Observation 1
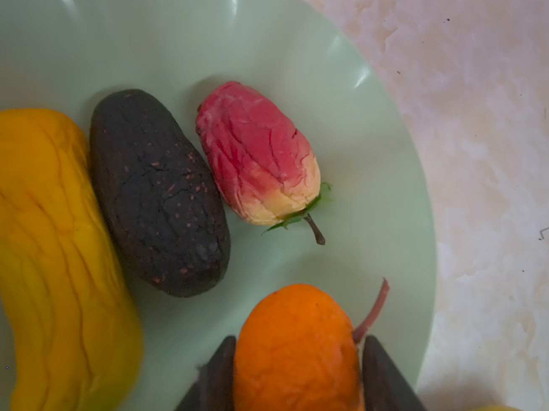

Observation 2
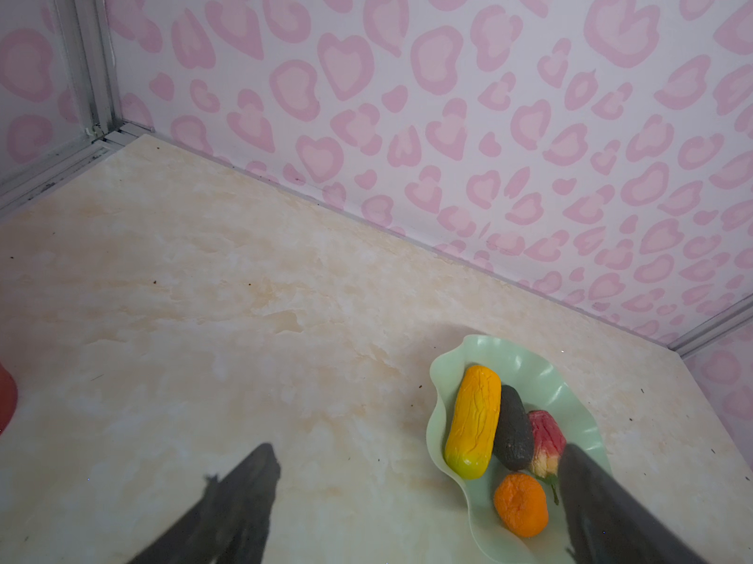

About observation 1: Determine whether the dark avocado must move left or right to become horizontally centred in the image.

right

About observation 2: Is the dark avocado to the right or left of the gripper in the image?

right

